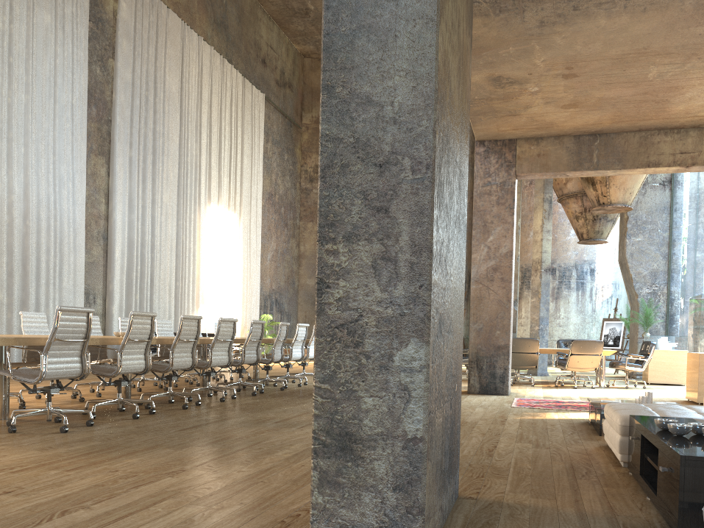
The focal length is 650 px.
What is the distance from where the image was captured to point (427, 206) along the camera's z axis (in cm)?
240

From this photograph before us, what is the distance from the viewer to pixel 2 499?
300 cm

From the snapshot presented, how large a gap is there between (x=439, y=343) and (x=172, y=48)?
15.9 m

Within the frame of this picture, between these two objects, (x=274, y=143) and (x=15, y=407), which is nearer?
(x=15, y=407)

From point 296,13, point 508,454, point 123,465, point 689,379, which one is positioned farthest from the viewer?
point 296,13

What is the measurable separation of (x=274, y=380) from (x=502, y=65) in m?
5.24

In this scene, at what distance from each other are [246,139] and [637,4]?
51.5ft

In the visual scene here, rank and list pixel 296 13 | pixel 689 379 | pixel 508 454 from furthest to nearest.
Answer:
pixel 296 13 > pixel 689 379 > pixel 508 454

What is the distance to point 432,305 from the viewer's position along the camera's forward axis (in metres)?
2.40

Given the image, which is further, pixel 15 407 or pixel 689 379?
pixel 689 379

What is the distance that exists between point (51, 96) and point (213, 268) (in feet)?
22.7

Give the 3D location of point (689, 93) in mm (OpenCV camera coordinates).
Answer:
(4048, -2014, 8141)

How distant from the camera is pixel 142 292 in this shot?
14970mm

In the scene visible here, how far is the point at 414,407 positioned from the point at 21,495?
2.12 m

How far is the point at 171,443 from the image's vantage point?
185 inches

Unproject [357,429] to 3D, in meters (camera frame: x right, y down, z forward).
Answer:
(0.02, 0.62, 2.37)

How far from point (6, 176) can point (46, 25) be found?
3.09 meters

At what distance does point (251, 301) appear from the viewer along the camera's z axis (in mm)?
20730

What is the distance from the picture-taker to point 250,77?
21487 millimetres

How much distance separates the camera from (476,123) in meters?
9.41

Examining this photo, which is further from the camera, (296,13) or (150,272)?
(296,13)

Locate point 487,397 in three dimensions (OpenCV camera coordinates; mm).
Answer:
(1963, 1928, 9215)

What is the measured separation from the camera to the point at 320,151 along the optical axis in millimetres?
2539
